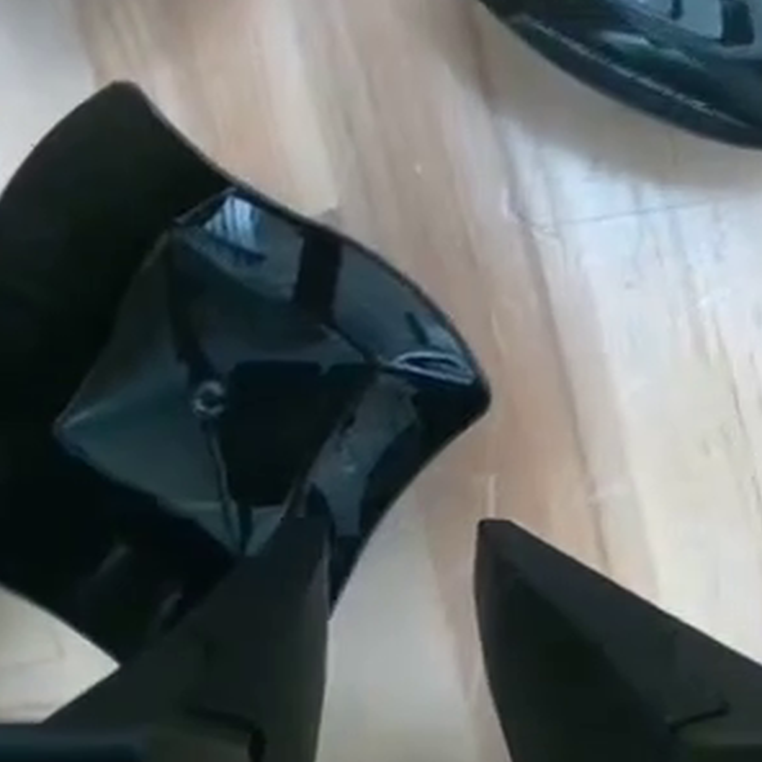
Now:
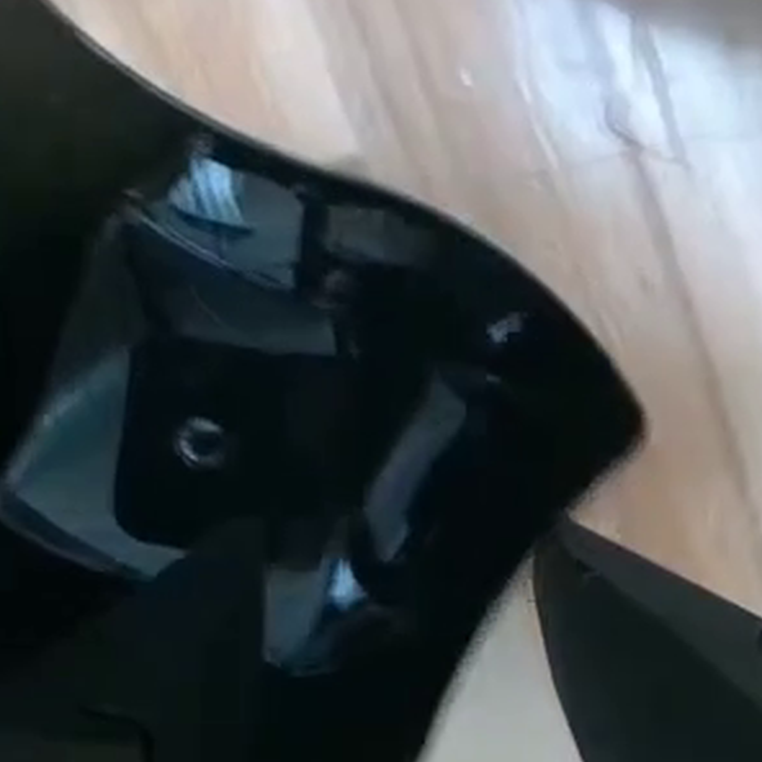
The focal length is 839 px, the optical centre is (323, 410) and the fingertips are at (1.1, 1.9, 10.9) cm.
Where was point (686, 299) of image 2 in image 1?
[554, 333]
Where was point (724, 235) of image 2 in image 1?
[582, 291]
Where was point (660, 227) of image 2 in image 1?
[540, 281]
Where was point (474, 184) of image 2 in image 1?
[416, 239]
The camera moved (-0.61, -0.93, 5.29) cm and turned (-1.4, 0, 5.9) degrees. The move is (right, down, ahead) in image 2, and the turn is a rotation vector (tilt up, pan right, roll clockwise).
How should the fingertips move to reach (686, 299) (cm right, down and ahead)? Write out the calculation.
In image 1: (554, 333)
Lens distortion: small
Without the rotation = (554, 333) rotated by (1.4, 0, -5.9) degrees = (544, 289)
Disparity in x = 544 - 686 = -142 px
Pixels from centre = 544 - 323 = 221 px
Depth = (focal length × move right - pixels from centre × move ahead) / disparity = (839 × (-0.61) - 221 × 5.29) / (-142) = (-511.79 - 1169.09) / (-142) = -1680.88 / (-142) = 11.8 cm
Right of the camera = (x - centre x) × depth / focal length = (686 - 323) × 11.8 / 839 = 5.1 cm
Down from the camera = (y - centre y) × depth / focal length = (299 - 410) × 11.8 / 839 = -1.6 cm
From the fingertips = (right, down, depth) - fingertips = (5.1, -1.6, 11.8) - (1.1, 1.9, 10.9) = (4.0, -3.5, 0.9) cm
If I closed now, would that point be between the fingertips? no
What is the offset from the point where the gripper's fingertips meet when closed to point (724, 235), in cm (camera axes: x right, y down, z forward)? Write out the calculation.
In image 1: (582, 291)
Lens distortion: small
Without the rotation = (582, 291) rotated by (1.4, 0, -5.9) degrees = (568, 244)
Disparity in x = 568 - 724 = -156 px
Pixels from centre = 568 - 323 = 245 px
Depth = (focal length × move right - pixels from centre × move ahead) / disparity = (839 × (-0.61) - 245 × 5.29) / (-156) = (-511.79 - 1296.05) / (-156) = -1807.84 / (-156) = 11.6 cm
Right of the camera = (x - centre x) × depth / focal length = (724 - 323) × 11.6 / 839 = 5.5 cm
Down from the camera = (y - centre y) × depth / focal length = (235 - 410) × 11.6 / 839 = -2.4 cm
From the fingertips = (right, down, depth) - fingertips = (5.5, -2.4, 11.6) - (1.1, 1.9, 10.9) = (4.4, -4.3, 0.7) cm
If I closed now, would that point be between the fingertips? no
